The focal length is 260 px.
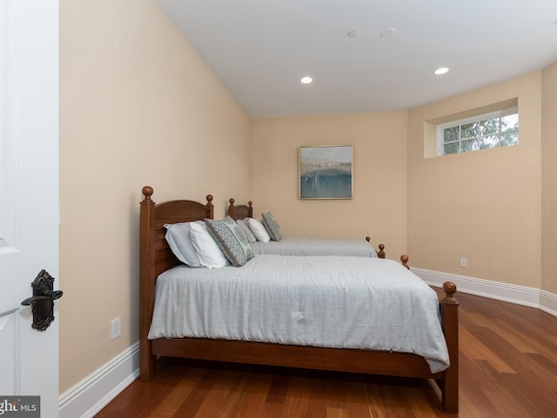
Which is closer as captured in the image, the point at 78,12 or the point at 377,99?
the point at 78,12

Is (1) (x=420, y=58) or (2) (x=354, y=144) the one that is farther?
(2) (x=354, y=144)

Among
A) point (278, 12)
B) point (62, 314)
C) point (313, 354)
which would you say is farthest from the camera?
point (278, 12)

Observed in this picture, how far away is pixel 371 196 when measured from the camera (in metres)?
4.20

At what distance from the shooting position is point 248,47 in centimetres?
249

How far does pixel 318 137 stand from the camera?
4.32 metres

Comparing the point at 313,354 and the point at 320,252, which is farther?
the point at 320,252

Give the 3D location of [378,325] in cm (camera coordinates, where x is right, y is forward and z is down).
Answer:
(57, 145, 66)

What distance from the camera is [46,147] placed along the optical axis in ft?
2.51

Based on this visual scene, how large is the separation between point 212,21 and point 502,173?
3.66 metres

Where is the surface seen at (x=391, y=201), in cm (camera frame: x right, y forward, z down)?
(185, 415, -13)

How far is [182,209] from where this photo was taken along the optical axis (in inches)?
83.4

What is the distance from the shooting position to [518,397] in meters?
1.48

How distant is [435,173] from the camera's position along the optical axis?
376 cm

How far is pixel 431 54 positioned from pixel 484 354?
2757mm

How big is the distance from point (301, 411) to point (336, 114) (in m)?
3.99

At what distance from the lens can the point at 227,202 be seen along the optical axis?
336cm

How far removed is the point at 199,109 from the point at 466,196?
357cm

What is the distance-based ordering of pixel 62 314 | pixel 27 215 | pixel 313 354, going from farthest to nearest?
pixel 313 354 → pixel 62 314 → pixel 27 215

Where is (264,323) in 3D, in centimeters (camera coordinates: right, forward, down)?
(-8, 155, 69)

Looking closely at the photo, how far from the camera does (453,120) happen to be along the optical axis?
3.71 m

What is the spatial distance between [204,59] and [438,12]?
214 cm

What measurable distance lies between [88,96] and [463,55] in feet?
10.7
